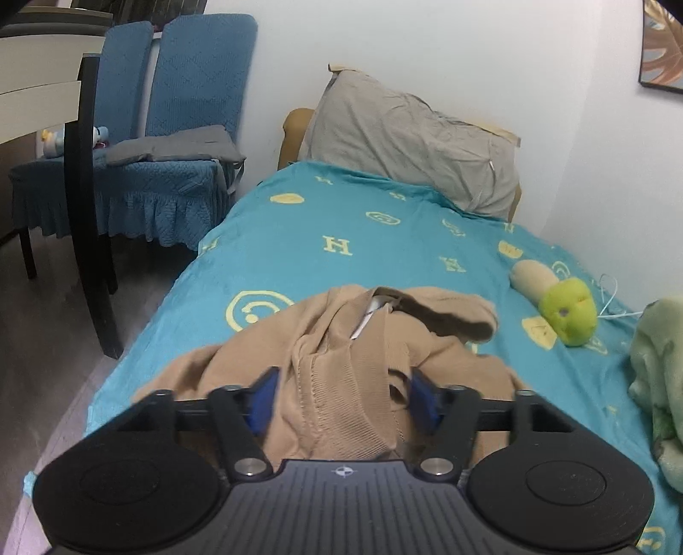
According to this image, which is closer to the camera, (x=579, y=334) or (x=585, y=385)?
(x=585, y=385)

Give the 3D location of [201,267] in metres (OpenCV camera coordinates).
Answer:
(-0.179, -0.041, 0.374)

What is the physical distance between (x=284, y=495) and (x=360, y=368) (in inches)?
3.40

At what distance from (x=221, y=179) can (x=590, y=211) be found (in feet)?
4.113

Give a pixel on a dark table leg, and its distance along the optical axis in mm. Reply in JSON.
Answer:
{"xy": [86, 192], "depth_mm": 433}

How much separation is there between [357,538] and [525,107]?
1329mm

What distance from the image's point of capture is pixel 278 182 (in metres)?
0.695

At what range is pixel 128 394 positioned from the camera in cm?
20.1

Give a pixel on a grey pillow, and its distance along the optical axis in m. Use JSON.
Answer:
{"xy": [410, 141], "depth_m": 0.794}

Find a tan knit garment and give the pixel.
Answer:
(342, 342)

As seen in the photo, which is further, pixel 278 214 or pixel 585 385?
pixel 278 214

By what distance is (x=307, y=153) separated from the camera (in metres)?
0.834

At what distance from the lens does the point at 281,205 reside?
57.3cm

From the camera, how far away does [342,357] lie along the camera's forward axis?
0.141m

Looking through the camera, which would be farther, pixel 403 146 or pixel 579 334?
pixel 403 146

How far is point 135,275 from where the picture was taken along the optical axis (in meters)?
0.926

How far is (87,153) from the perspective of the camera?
0.394m

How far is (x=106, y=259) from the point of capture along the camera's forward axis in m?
0.754

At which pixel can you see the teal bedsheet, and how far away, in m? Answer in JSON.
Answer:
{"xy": [363, 239], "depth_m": 0.516}

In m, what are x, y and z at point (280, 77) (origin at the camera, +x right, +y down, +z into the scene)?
(-0.219, -0.754, 0.882)

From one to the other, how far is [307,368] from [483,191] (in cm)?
90.8
